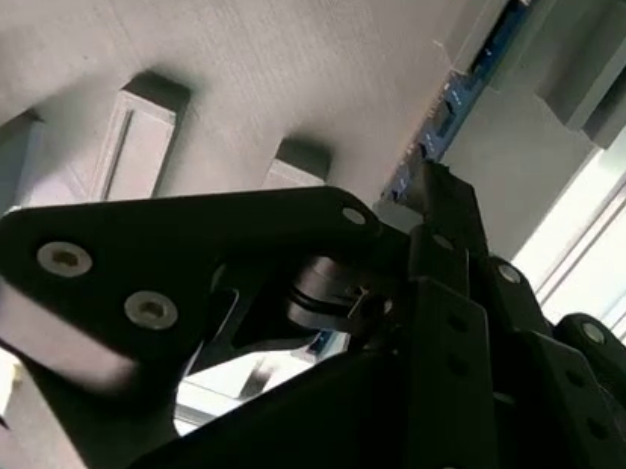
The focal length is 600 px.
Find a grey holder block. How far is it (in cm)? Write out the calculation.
Position in the image: (151, 103)
Edges: (108, 132), (166, 152)
Apparent size = √((166 − 108)² + (152 − 132)²) = 61 px
Real size ≈ 1.7 cm
Depth = focal length × real size / apparent size = 600 × 1.7 / 61 = 16.7 cm
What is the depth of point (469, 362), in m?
0.089
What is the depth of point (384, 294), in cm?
11.4
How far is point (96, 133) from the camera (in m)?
0.186
